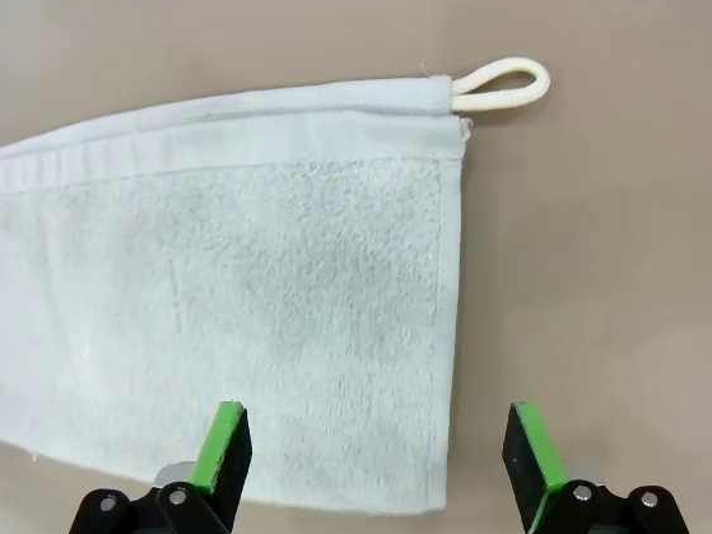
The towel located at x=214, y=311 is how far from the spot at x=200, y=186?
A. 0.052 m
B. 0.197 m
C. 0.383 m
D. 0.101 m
A. 0.052 m
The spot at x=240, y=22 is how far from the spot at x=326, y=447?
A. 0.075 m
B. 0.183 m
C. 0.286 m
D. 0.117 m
B. 0.183 m
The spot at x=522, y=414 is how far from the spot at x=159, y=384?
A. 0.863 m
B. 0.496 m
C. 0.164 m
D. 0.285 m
C. 0.164 m
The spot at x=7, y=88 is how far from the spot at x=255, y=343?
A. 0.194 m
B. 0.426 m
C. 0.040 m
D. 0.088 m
A. 0.194 m
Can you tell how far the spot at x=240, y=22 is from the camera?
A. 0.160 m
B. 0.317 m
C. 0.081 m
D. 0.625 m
A. 0.160 m
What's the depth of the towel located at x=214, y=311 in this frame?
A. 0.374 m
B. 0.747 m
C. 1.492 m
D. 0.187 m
D. 0.187 m
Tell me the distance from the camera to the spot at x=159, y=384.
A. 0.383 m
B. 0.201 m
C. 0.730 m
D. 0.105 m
B. 0.201 m
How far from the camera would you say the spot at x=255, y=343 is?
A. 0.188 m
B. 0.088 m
A. 0.188 m
